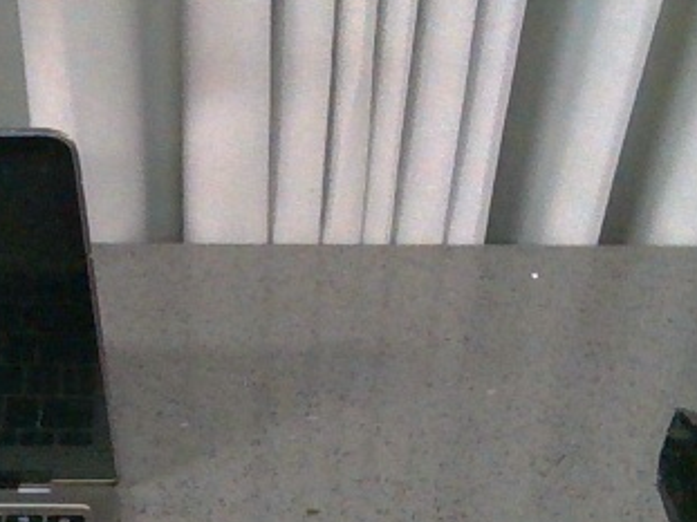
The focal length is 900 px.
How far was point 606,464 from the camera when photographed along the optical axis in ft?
1.552

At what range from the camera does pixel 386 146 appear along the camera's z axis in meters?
0.600

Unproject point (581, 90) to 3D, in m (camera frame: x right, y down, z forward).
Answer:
(0.149, -0.111, 0.606)

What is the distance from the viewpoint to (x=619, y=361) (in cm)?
54.9

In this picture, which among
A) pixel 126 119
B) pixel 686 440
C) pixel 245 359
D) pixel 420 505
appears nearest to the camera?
pixel 686 440

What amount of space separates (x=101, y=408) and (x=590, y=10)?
0.390 m

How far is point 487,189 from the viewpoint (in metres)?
0.629

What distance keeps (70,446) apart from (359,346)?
198 millimetres

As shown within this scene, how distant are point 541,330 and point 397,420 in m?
0.129

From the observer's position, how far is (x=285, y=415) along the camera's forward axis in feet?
1.572

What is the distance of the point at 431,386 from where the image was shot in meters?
0.513

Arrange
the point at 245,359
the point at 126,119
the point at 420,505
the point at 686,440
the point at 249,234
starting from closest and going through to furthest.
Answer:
1. the point at 686,440
2. the point at 420,505
3. the point at 245,359
4. the point at 126,119
5. the point at 249,234

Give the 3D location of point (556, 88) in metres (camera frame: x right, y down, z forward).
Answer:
(0.136, -0.115, 0.616)

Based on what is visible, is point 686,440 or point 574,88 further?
point 574,88

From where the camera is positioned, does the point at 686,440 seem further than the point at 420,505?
No

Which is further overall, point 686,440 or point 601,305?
point 601,305

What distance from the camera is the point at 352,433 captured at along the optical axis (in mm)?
472

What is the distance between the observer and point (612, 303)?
0.603 m

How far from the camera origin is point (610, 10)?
22.41 inches

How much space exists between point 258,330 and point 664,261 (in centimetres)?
29.4

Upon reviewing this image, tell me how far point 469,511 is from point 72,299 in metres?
0.218

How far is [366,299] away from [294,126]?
12.1 centimetres

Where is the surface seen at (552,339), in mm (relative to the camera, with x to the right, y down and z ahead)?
(120, 47, 562)
